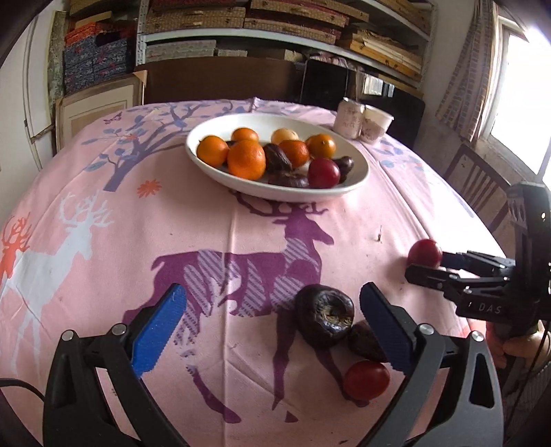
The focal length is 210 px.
the spot at (282,198) depth from viewpoint (centimeters): 20.1
farther from camera (the spot at (374,218) vs the pink deer-print cloth at (138,220)): spot at (374,218)
lens-to-spot at (392,144) distance (centimeters): 46.4
the white oval bowl at (358,162) depth estimate (centimeters): 28.5
the small red fruit at (366,379) depth (from camera) (centimeters): 9.5
